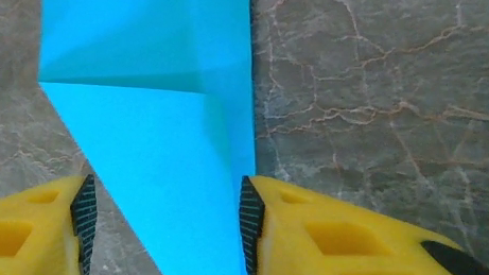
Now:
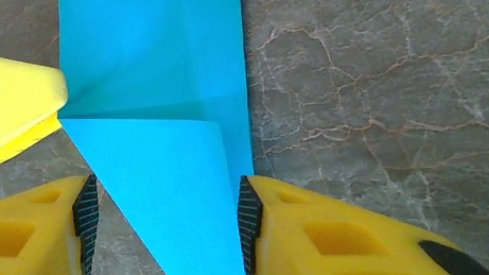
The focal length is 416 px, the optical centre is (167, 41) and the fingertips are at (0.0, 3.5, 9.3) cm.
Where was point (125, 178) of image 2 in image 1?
[111, 150]
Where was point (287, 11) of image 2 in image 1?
out of view
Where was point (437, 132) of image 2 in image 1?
[487, 122]
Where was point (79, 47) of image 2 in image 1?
[63, 2]
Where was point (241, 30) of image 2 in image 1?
out of view
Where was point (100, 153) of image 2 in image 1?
[85, 121]
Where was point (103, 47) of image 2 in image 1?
[89, 4]
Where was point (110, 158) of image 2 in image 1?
[96, 128]
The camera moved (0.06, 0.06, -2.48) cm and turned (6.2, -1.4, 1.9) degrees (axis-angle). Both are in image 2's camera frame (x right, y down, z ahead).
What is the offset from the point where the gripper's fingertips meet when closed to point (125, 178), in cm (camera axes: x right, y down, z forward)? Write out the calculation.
Same point in image 1: (111, 150)
Lens distortion: small
With the camera's turn undone = (111, 150) rotated by (-6.2, 1.4, -1.9) degrees = (124, 201)
Parallax in y = 201 - 178 = 23 px
Pixels from centre = 201 - 41 = 160 px
Depth = (focal length * move down - pixels from centre * move ahead) / parallax = (416 * 0.06 - 160 * (-2.48)) / 23 = (24.96 - (-396.8)) / 23 = 421.76 / 23 = 18.3 cm
Right of the camera = (x - centre x) * depth / focal length = (125 - 167) * 18.3 / 416 = -1.8 cm
Down from the camera = (y - centre y) * depth / focal length = (178 - 41) * 18.3 / 416 = 6.0 cm
From the fingertips = (right, down, depth) - fingertips = (-1.8, 6.0, 18.3) - (0.0, 3.5, 9.3) = (-1.8, 2.5, 9.0) cm
Would closing now pinch that exact spot? no
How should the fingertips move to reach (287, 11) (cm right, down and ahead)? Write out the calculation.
Same point in image 1: out of view, so can't triangulate
Depth by eye: about 14.8 cm
Right of the camera = (x - centre x) * depth / focal length = (287 - 167) * 14.8 / 416 = 4.3 cm
Down from the camera = (y - centre y) * depth / focal length = (11 - 41) * 14.8 / 416 = -1.1 cm
From the fingertips = (right, down, depth) - fingertips = (4.3, -1.1, 14.8) - (0.0, 3.5, 9.3) = (4.3, -4.6, 5.5) cm
Would closing now pinch that exact spot? no
